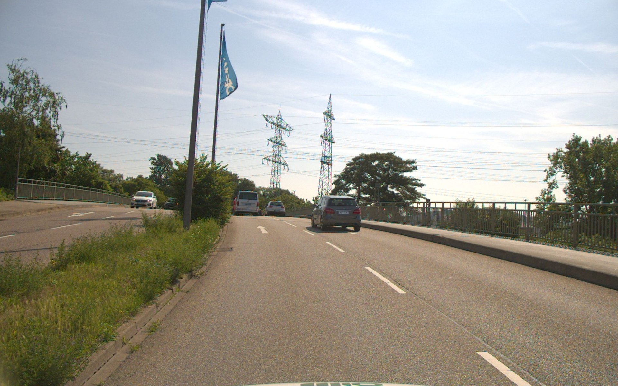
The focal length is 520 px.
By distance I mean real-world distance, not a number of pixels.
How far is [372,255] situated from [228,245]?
4.78m

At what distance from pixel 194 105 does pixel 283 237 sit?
5.66m

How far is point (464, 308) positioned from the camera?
7194 millimetres

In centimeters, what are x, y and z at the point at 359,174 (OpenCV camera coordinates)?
(543, -173, 6194)

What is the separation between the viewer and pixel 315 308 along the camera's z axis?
7138 mm

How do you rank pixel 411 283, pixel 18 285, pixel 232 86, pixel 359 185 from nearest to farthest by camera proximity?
pixel 18 285
pixel 411 283
pixel 232 86
pixel 359 185

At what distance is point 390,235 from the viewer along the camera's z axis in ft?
66.5

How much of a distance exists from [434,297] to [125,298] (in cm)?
449

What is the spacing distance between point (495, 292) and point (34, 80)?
1286 inches

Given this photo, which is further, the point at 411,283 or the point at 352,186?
the point at 352,186

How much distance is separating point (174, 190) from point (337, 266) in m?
12.3

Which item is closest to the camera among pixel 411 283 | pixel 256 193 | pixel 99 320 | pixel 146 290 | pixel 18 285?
pixel 99 320

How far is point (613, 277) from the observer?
864cm

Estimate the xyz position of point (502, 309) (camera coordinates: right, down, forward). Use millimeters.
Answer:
(2564, 1559, 7074)

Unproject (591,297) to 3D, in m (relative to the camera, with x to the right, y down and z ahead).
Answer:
(4.18, 1.55, 7.84)

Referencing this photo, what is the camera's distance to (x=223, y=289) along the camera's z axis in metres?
8.50

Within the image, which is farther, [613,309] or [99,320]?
[613,309]

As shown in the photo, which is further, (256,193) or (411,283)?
(256,193)

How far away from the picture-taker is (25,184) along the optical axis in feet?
115

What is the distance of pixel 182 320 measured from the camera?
6464 mm

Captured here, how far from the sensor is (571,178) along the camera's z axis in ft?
223

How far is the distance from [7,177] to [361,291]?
101 feet

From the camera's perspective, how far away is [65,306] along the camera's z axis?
5.77m
